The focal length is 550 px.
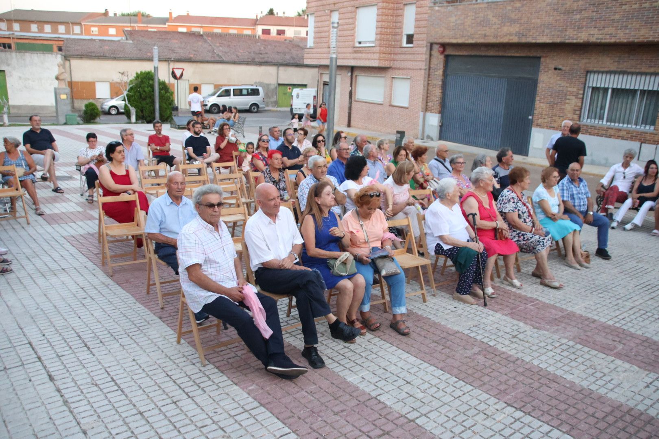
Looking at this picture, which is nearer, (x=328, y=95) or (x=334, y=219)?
(x=334, y=219)

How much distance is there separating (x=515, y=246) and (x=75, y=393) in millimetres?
4986

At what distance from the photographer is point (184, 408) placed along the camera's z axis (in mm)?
4059

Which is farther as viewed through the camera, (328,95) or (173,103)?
(173,103)

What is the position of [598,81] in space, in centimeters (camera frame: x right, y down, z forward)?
(807, -415, 1655)

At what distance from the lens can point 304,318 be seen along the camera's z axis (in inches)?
189

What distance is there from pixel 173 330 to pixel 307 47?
89.7 feet

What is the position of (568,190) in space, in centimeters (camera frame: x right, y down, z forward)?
(343, -41, 793)

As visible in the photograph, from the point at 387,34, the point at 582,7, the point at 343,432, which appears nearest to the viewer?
the point at 343,432

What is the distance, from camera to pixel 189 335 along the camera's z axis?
523 centimetres

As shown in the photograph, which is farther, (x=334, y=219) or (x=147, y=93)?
(x=147, y=93)

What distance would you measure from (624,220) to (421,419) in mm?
8316

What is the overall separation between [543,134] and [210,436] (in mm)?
16982

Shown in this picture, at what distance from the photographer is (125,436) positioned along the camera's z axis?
3707mm

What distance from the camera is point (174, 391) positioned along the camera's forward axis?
428 centimetres

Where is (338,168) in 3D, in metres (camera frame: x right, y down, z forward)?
(0.13, -0.74, 7.91)

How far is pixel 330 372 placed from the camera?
4.67m

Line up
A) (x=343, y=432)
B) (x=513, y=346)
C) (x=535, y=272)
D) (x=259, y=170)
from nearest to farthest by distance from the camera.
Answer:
(x=343, y=432) < (x=513, y=346) < (x=535, y=272) < (x=259, y=170)

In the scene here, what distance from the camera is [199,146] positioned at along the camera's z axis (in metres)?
11.4

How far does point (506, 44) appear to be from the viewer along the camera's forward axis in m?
19.1

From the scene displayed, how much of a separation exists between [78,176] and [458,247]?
9.87 m

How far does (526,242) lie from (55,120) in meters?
31.3

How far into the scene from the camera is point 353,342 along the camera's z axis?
5.20m
